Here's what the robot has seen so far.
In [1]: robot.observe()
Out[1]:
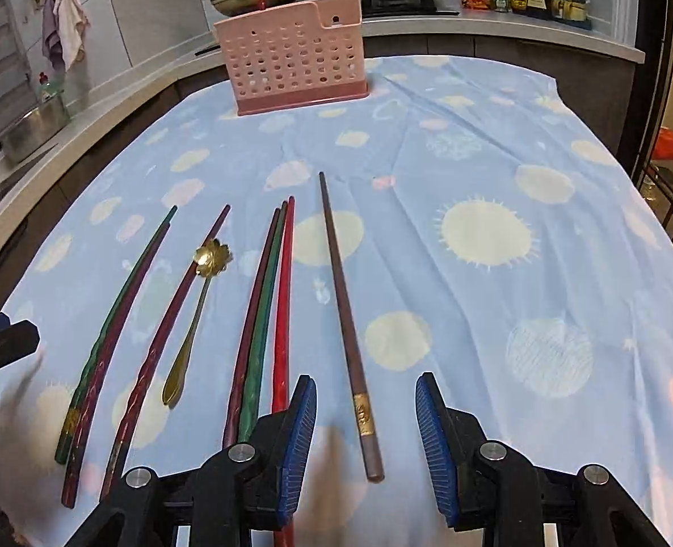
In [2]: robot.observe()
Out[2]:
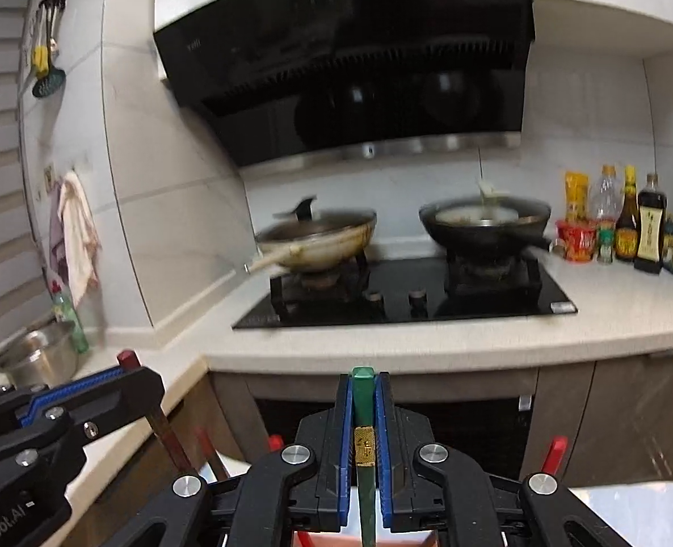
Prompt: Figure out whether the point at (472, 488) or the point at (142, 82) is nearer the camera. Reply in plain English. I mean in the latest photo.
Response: The point at (472, 488) is closer.

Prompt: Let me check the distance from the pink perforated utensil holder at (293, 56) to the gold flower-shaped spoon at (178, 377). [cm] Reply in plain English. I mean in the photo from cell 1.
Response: Approximately 39.7 cm.

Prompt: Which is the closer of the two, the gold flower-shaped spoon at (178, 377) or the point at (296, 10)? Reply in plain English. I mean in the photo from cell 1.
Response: The gold flower-shaped spoon at (178, 377), I think.

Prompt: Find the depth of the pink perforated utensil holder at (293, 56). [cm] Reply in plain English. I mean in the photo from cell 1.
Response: 39.0 cm.

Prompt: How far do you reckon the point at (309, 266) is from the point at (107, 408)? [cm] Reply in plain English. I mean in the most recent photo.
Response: About 75.3 cm apart.

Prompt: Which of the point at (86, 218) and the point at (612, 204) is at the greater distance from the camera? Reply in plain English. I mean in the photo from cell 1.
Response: The point at (86, 218) sits farther back.

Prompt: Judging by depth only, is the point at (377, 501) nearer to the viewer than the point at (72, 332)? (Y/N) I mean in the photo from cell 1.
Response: Y

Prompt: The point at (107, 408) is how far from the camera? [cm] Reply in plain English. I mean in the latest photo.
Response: 9.4 cm from the camera.

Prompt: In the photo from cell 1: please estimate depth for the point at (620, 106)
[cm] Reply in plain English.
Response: Approximately 70.9 cm.

